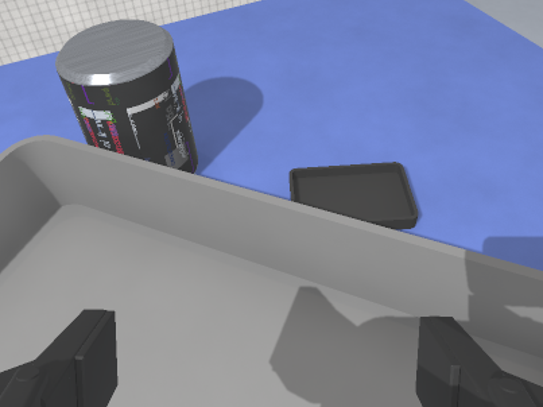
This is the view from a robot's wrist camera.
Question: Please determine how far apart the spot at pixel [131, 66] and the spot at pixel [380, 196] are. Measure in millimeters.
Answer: ~187 mm.

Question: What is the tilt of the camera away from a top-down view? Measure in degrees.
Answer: ~41 degrees.

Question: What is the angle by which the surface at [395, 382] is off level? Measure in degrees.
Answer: ~0 degrees.

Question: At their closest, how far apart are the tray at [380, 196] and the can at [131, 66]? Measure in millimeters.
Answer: ~71 mm.

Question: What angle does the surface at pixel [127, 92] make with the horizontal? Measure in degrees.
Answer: ~90 degrees.

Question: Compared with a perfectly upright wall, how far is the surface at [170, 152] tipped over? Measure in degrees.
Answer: ~0 degrees.

